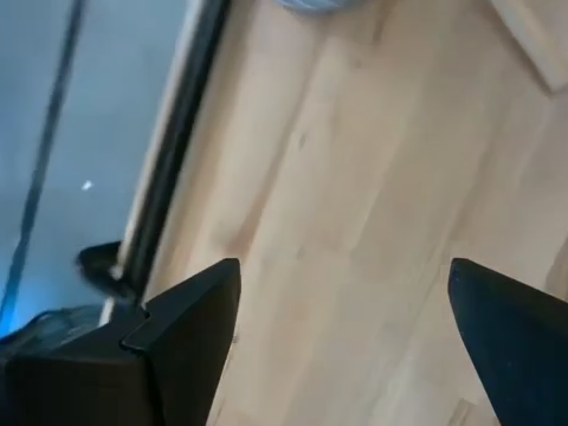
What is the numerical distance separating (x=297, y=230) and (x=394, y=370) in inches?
5.62

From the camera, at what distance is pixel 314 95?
32.5cm

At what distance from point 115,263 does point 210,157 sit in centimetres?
15.5

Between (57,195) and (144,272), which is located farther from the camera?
(57,195)

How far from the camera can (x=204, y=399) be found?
0.083 meters

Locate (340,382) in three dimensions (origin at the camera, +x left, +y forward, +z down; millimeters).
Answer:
(-49, 328, 148)

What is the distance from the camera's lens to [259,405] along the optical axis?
362 millimetres

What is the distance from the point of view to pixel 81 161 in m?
1.324

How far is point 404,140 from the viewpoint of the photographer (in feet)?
0.972

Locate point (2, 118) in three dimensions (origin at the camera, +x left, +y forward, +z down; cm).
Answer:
(105.9, 151.3, -35.5)

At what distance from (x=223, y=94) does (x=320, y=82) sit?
0.314 ft

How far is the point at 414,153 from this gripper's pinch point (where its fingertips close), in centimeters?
21.4

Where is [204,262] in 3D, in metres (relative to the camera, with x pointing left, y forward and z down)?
(0.077, 0.381, 0.048)

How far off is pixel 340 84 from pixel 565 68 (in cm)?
15.9

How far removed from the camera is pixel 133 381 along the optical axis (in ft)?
0.184

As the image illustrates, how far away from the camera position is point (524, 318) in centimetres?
7.0

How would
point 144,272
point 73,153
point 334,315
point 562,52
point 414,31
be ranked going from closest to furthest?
1. point 562,52
2. point 414,31
3. point 334,315
4. point 144,272
5. point 73,153

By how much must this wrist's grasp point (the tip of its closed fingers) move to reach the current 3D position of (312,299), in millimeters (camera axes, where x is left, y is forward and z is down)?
(-8, 226, 56)

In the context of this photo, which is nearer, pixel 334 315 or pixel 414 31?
pixel 414 31

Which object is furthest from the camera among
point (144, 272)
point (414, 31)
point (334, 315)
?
point (144, 272)

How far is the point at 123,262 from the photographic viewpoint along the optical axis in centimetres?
40.6

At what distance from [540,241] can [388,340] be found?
5.41 inches

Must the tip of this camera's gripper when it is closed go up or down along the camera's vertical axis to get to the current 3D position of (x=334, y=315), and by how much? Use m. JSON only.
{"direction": "down", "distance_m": 0.068}

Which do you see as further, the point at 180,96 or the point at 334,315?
the point at 180,96

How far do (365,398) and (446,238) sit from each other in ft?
0.501

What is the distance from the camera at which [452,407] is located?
290 millimetres

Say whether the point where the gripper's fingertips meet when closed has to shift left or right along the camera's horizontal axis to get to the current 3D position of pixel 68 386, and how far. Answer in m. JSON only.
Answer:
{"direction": "left", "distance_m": 0.041}
